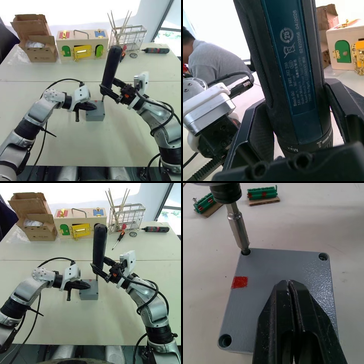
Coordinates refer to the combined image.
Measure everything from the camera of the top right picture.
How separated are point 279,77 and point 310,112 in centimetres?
2.4

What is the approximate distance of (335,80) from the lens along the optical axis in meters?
0.078

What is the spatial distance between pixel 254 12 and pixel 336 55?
0.439 m

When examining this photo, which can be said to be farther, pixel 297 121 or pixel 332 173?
pixel 297 121

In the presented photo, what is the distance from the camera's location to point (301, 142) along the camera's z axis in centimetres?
7.8

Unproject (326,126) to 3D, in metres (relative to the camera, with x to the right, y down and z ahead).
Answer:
(0.029, 0.019, 0.079)

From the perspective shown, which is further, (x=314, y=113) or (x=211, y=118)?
(x=211, y=118)

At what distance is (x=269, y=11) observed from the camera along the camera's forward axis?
0.185 feet

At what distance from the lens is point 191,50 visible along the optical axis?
0.940 meters

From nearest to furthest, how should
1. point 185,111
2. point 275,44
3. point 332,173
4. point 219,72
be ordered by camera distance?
point 332,173, point 275,44, point 185,111, point 219,72

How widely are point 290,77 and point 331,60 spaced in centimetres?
44.6

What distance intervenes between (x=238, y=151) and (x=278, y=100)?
27 millimetres

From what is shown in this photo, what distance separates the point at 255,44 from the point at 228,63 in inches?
36.56

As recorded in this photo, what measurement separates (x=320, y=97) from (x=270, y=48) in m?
0.034

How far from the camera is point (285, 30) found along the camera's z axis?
0.058 m

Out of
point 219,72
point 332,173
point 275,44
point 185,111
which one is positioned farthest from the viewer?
point 219,72

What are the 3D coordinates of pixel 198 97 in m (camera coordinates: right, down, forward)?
(-0.066, 0.006, 0.137)

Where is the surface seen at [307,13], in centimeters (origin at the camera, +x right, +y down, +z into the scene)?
(1.4, -3.1, 5.9)

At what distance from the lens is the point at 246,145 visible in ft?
0.204

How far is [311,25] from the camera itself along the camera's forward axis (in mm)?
60

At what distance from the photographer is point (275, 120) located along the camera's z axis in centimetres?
7.7

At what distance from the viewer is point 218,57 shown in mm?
909

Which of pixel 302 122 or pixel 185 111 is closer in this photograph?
pixel 302 122
